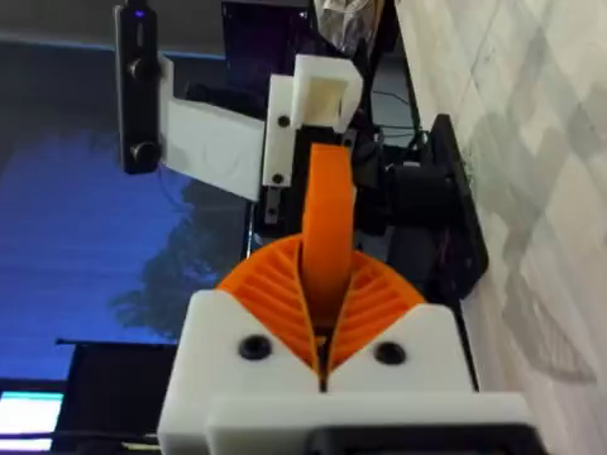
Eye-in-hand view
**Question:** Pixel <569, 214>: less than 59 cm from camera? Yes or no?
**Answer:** yes

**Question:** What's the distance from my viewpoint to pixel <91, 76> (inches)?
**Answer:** around 120.7 in

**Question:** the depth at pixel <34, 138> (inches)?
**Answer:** around 108.0 in

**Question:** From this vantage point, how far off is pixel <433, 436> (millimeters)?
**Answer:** around 104 mm

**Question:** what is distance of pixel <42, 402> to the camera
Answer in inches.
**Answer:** around 82.6 in

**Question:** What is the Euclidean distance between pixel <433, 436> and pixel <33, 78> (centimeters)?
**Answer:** around 353.5 cm

